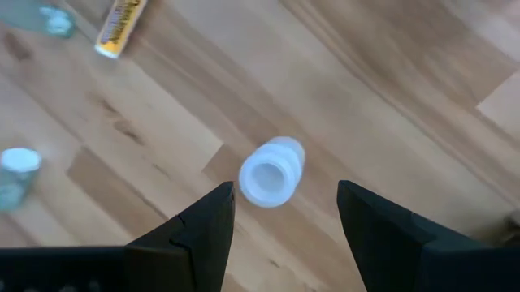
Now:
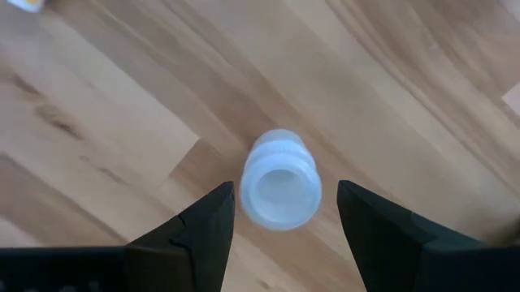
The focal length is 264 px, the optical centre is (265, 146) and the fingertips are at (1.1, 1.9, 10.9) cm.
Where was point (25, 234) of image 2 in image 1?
[105, 213]
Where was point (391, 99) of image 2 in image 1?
[377, 113]
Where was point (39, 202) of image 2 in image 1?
[114, 189]
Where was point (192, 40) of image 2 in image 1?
[219, 72]
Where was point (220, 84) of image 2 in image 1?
[239, 103]
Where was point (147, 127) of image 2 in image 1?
[187, 135]
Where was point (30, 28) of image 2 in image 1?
[112, 68]
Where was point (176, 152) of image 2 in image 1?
[207, 153]
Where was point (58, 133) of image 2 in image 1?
[128, 140]
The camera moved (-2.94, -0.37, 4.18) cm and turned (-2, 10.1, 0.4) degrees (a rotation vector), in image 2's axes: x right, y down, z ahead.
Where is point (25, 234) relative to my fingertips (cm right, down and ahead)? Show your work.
Same point in image 1: (105, 213)
Lens distortion: small
Corrected for the turn = (105, 213) rotated by (2, -10.1, -0.4) degrees = (35, 213)
Parallax in y = 213 - 234 = -21 px
Pixels from centre = 213 - 146 = 67 px
Depth = (focal length * move down - pixels from centre * move ahead) / parallax = (264 * (-0.37) - 67 * 4.18) / (-21) = (-97.68 - 280.06) / (-21) = -377.74 / (-21) = 18.0 cm
Right of the camera: about -16.6 cm
Down from the camera: about 6.1 cm
From the fingertips = (right, down, depth) - fingertips = (-16.6, 6.1, 18.0) - (1.1, 1.9, 10.9) = (-17.7, 4.2, 7.1) cm
Would closing now pinch that exact spot? no
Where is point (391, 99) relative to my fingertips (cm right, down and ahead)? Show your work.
Same point in image 1: (377, 113)
Lens distortion: small
Corrected for the turn = (377, 113) rotated by (2, -10.1, -0.4) degrees = (326, 105)
Parallax in x = 326 - 391 = -65 px
Pixels from centre = 326 - 265 = 61 px
Depth = (focal length * move right - pixels from centre * move ahead) / parallax = (264 * (-2.94) - 61 * 4.18) / (-65) = (-776.16 - 254.98) / (-65) = -1031.14 / (-65) = 15.9 cm
Right of the camera = (x - centre x) * depth / focal length = (391 - 265) * 15.9 / 264 = 7.6 cm
Down from the camera = (y - centre y) * depth / focal length = (99 - 146) * 15.9 / 264 = -2.8 cm
From the fingertips = (right, down, depth) - fingertips = (7.6, -2.8, 15.9) - (1.1, 1.9, 10.9) = (6.5, -4.7, 5.0) cm
Would closing now pinch that exact spot? no
